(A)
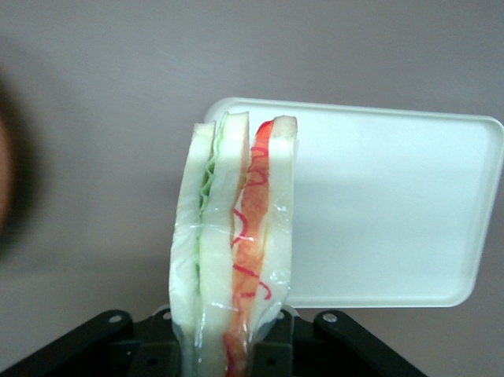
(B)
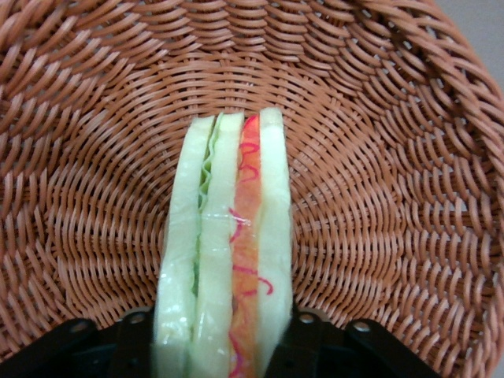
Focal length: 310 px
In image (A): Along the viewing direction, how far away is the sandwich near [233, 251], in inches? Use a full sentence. The sandwich near [233, 251] lies at roughly 4.3 inches from the camera.
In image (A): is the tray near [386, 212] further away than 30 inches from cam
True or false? false
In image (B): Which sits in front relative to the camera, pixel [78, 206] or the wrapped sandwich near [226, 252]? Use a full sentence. Between the wrapped sandwich near [226, 252] and pixel [78, 206], the nearer to the camera turns out to be the wrapped sandwich near [226, 252].
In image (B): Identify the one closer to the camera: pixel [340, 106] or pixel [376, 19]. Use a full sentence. Comparing how far pixel [340, 106] and pixel [376, 19] are from the camera, the nearer is pixel [376, 19].
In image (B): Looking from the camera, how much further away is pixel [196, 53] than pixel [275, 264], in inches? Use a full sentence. Behind pixel [275, 264], at a greater camera distance, sits pixel [196, 53], by 2.6 inches.
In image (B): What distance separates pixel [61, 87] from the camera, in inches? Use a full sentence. The estimated depth of pixel [61, 87] from the camera is 6.1 inches.
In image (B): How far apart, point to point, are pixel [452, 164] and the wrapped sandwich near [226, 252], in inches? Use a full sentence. Taking depth into account, pixel [452, 164] and the wrapped sandwich near [226, 252] are 5.0 inches apart.
